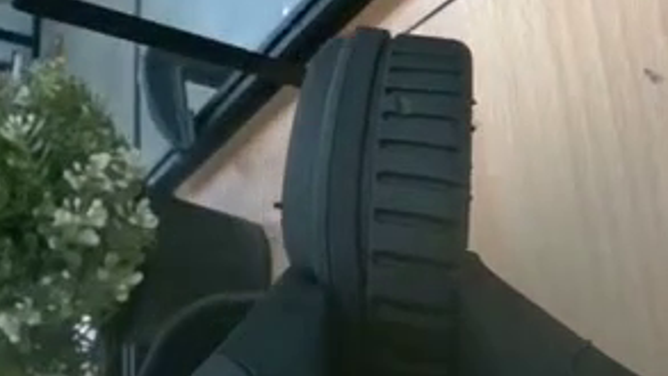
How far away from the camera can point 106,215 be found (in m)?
0.314

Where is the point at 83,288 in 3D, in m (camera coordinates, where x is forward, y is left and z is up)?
(0.312, 0.107, -0.042)

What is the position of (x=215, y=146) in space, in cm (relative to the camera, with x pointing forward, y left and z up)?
(50.4, 8.2, 2.9)

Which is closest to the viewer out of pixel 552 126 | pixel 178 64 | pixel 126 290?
pixel 552 126

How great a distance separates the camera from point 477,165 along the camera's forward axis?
249 millimetres

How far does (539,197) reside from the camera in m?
0.225

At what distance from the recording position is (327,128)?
0.101 metres

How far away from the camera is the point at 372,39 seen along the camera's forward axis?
0.106m

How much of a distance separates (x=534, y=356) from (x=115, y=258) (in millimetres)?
268

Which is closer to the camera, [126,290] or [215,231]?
[126,290]

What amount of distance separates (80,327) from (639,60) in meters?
0.251

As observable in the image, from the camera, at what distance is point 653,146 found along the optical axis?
197 mm

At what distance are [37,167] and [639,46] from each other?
242 mm

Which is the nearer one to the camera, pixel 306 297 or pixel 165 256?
pixel 306 297

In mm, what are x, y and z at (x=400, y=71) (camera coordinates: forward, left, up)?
(103, -9, 16)

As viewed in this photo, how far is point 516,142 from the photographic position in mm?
237

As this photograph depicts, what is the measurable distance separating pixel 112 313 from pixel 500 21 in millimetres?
212

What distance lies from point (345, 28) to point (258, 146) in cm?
10.2

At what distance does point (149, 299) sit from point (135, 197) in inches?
2.49

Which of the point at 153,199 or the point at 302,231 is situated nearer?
the point at 302,231

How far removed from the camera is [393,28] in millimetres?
367

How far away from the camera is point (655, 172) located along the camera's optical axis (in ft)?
0.643

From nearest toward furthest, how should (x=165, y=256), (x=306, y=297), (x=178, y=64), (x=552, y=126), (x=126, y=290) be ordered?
(x=306, y=297), (x=552, y=126), (x=126, y=290), (x=165, y=256), (x=178, y=64)
